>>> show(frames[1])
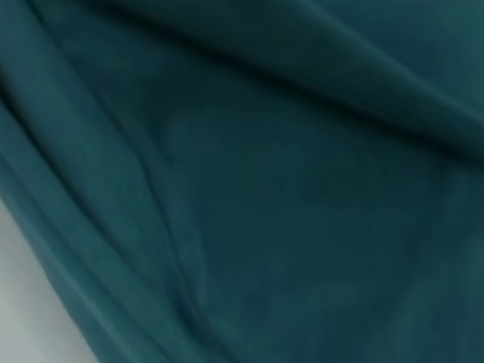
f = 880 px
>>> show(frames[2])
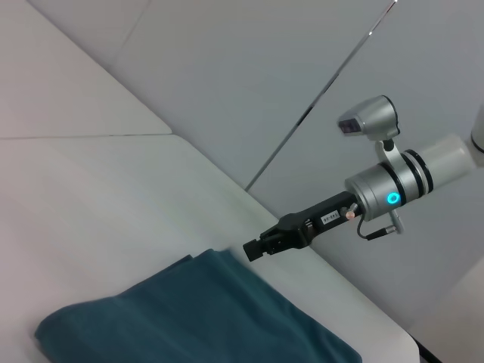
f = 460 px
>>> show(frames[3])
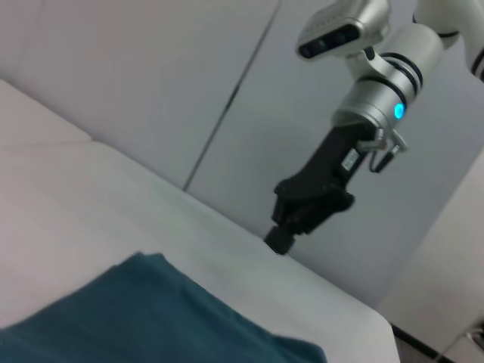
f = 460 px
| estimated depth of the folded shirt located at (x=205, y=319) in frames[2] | 453 millimetres. |
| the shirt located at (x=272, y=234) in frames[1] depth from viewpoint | 242 millimetres. |
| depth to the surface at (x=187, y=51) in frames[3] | 766 millimetres. |
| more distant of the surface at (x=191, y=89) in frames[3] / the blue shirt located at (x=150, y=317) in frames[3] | The surface at (x=191, y=89) in frames[3]. |
